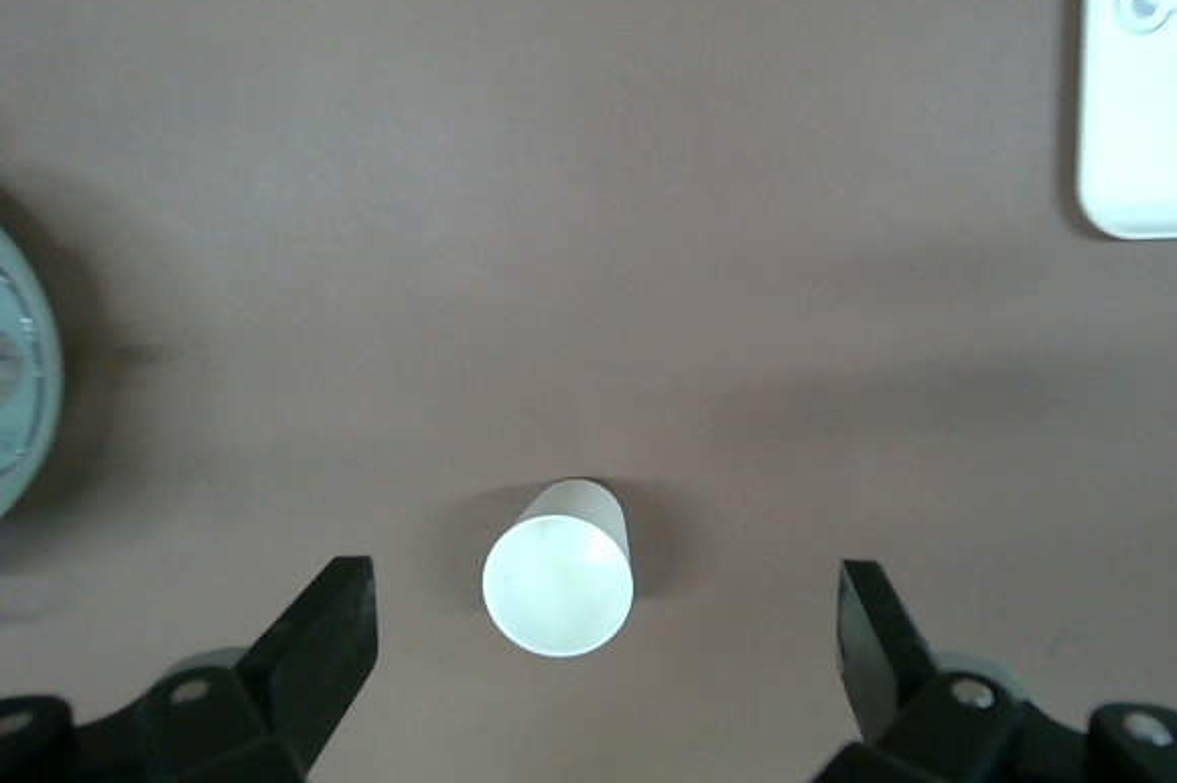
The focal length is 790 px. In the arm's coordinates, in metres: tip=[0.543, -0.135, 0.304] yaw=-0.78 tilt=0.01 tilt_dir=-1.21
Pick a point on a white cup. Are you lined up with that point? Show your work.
White cup: at (557, 575)
Where the gripper would land: (636, 363)
Offset right in the picture ≈ -0.042 m
Offset up in the picture ≈ -0.097 m
Picture right, in the arm's axes = (cos(yaw), sin(yaw)) = (cos(-0.78), sin(-0.78)) = (0.711, -0.703)
Picture up, in the arm's axes = (-sin(yaw), cos(yaw)) = (0.703, 0.711)
Move = offset right * picture right + offset up * picture up = -0.042 * (0.711, -0.703) + (-0.097) * (0.703, 0.711) = (-0.098, -0.039) m
Goal = tip + move = (0.543, -0.135) + (-0.098, -0.039) = (0.445, -0.174) m
Length of the move = sqrt((-0.098)^2 + (-0.039)^2) = 0.105 m
Lined up (within 0.02 m)? 0.105 >= 0.02, so no
